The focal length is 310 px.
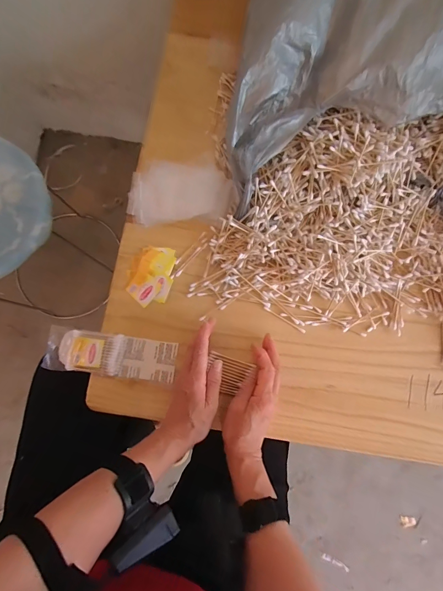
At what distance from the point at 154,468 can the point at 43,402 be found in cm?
48.9

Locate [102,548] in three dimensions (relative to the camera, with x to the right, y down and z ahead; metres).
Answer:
(-0.113, 0.239, 0.293)

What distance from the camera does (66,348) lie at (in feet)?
1.485

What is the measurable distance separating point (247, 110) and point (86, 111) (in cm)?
78.2

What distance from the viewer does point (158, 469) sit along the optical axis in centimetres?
34.9

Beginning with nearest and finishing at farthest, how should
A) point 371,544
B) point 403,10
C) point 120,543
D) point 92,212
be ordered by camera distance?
point 120,543
point 403,10
point 371,544
point 92,212

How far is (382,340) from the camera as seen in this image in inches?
18.04

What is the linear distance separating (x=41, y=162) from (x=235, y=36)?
75.2 centimetres

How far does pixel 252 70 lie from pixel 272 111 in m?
0.061

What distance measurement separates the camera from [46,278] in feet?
3.108

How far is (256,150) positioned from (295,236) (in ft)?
0.440

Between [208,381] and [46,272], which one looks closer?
[208,381]

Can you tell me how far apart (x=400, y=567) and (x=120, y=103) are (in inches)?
62.26

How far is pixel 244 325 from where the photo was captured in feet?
1.533

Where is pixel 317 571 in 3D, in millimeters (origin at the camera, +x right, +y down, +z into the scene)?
(252, 727, 817)

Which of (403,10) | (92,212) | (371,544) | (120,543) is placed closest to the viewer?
(120,543)

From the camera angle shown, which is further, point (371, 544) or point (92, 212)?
point (92, 212)

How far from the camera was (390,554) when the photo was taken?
824mm

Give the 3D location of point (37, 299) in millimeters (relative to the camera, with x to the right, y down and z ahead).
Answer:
(-573, 13, 963)

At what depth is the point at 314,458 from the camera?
2.803ft

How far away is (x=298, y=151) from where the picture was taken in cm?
46.3

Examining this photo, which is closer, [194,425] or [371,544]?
[194,425]

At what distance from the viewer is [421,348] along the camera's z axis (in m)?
0.457
